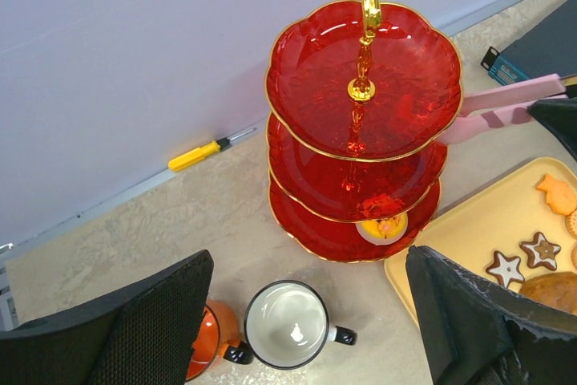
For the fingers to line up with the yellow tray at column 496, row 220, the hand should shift 23.6 cm right.
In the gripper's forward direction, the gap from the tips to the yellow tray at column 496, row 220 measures 21.6 cm.
